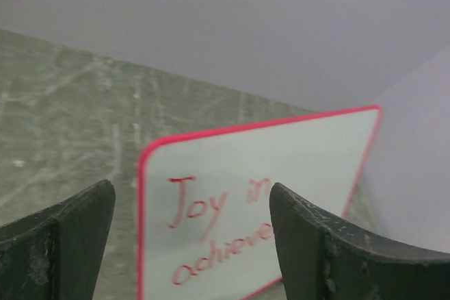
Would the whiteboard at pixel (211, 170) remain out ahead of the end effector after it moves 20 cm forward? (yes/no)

No.

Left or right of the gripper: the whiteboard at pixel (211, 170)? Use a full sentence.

Relative to my fingers, the whiteboard at pixel (211, 170) is on my right.

